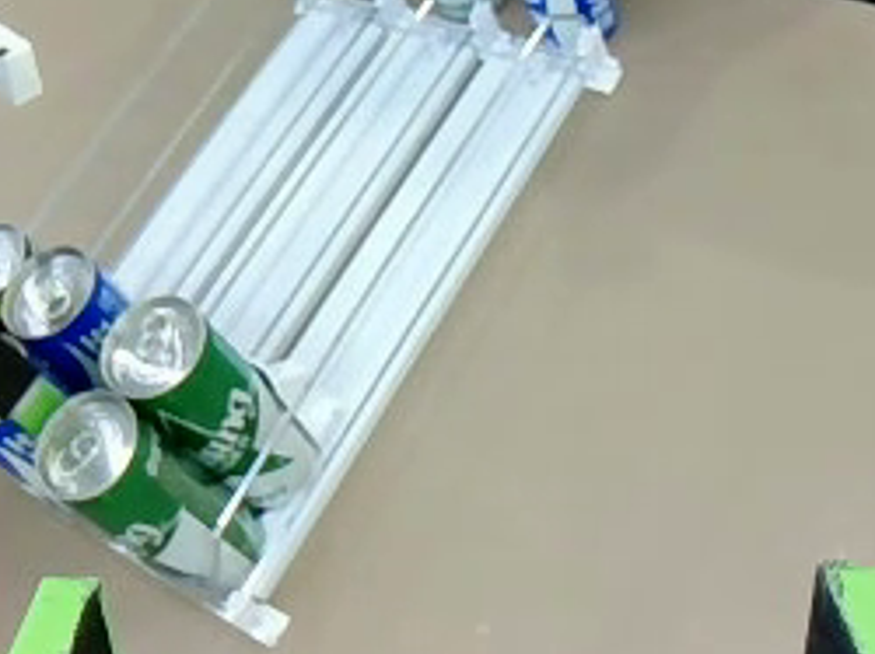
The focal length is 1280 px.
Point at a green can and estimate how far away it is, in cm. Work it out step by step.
Location: (166, 361)
Endpoints: (172, 443), (251, 364)
Span in pixels = √((251 - 172)² + (443 - 364)²) = 112 px
Physical span ≈ 5.1 cm
Distance from the camera = focal length · physical span / span in pixels = 1280 · 5.1 / 112 = 58.3 cm
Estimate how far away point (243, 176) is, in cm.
77.4
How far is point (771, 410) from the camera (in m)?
0.598
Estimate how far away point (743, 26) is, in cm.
73.8
